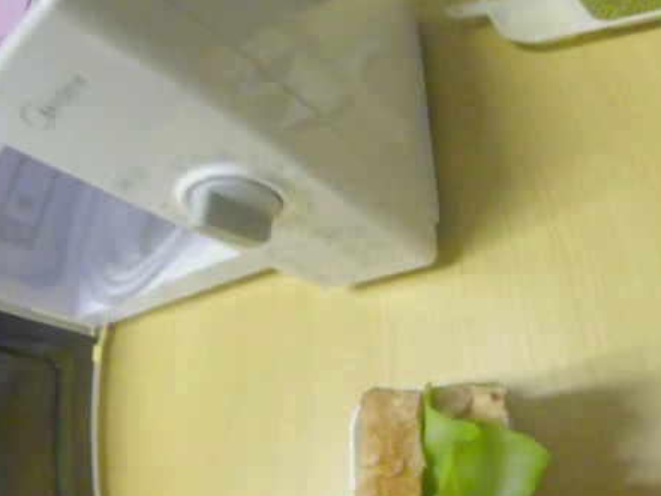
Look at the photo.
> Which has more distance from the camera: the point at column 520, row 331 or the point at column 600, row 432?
Farther: the point at column 520, row 331
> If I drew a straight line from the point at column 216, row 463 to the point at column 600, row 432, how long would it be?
Best guess: 27.1 centimetres.
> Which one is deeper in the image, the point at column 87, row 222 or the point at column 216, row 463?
The point at column 87, row 222, it's more distant.
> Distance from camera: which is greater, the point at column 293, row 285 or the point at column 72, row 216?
The point at column 72, row 216 is further.
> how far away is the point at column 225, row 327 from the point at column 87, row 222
I get 26.7 centimetres.
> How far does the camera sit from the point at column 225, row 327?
Around 36.8 centimetres.
